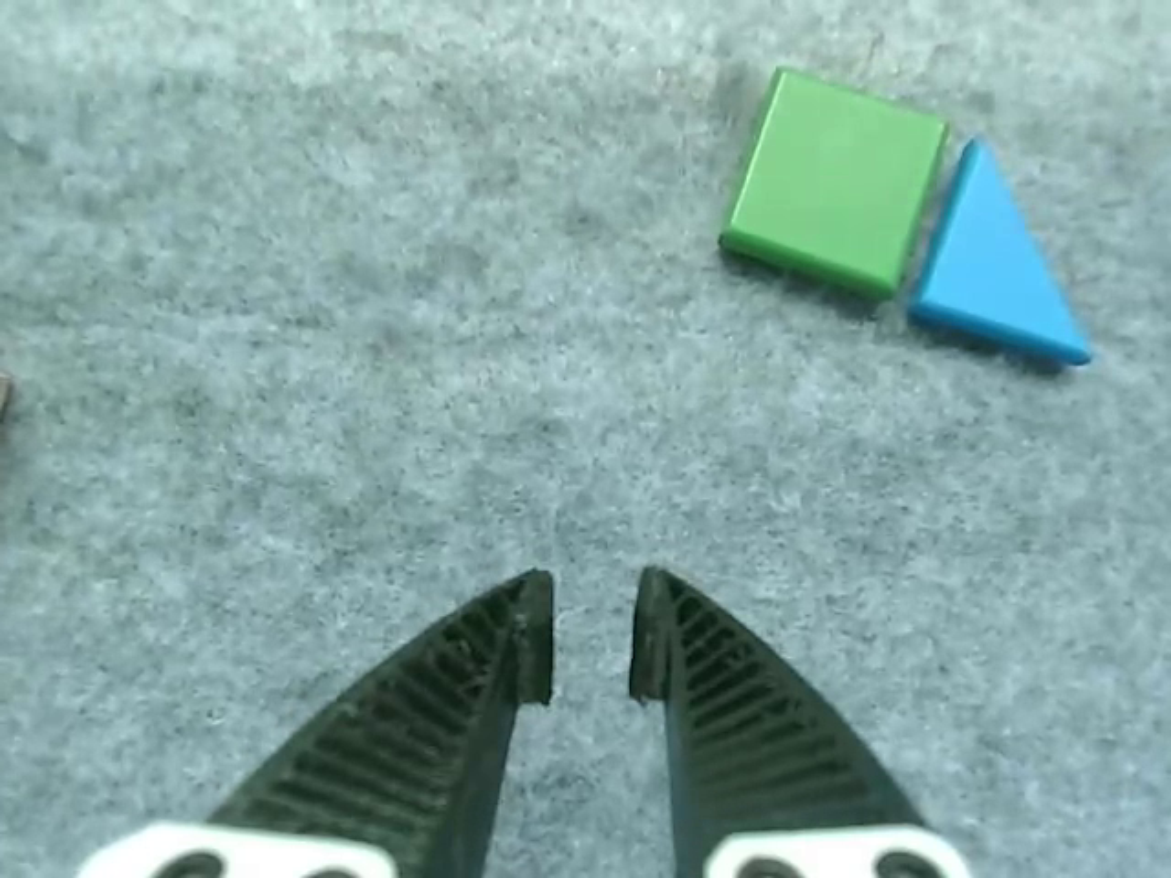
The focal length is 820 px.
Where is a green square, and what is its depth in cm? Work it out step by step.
Location: (844, 163)
Endpoints: (806, 272), (864, 96)
Apparent size = √((864 − 806)² + (272 − 96)²) = 185 px
Actual size ≈ 3.7 cm
Depth = focal length × actual size ÷ apparent size = 820 × 3.7 ÷ 185 = 16.4 cm
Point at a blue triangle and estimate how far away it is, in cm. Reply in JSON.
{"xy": [990, 288], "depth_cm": 16.1}
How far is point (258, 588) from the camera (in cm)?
16.2
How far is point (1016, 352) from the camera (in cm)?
16.4
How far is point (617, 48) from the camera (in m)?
0.171
